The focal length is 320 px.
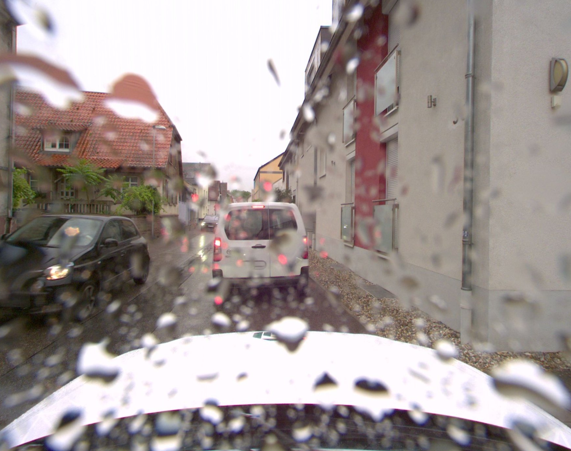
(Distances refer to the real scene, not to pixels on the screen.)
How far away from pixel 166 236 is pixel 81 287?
16917 millimetres

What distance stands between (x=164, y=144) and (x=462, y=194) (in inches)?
767

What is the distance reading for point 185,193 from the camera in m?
36.1

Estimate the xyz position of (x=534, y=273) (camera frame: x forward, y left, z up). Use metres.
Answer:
(3.85, -2.90, -0.54)

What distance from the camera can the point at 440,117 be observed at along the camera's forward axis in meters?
4.64

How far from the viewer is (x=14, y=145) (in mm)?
8753

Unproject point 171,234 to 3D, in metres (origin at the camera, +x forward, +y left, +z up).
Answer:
(23.14, 8.44, -0.60)

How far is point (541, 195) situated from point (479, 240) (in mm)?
870

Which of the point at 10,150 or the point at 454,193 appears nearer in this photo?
the point at 454,193

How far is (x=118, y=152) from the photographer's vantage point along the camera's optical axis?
18.9 metres

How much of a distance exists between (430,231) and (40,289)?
225 inches

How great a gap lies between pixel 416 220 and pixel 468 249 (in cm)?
145

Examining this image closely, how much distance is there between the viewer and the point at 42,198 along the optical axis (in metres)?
17.7

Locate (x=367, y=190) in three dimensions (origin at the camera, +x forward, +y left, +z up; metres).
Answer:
(7.55, -1.93, 0.82)

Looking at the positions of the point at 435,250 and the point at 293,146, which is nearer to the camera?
the point at 435,250

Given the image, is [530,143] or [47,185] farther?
[47,185]

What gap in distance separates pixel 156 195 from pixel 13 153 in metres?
9.35

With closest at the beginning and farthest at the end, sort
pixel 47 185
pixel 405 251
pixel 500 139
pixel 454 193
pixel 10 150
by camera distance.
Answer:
pixel 500 139 < pixel 454 193 < pixel 405 251 < pixel 10 150 < pixel 47 185

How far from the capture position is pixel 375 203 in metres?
7.10

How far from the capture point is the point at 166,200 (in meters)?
18.1

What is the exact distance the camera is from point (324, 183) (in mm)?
12260

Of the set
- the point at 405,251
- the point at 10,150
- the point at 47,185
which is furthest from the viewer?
the point at 47,185

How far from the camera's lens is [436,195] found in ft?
15.6
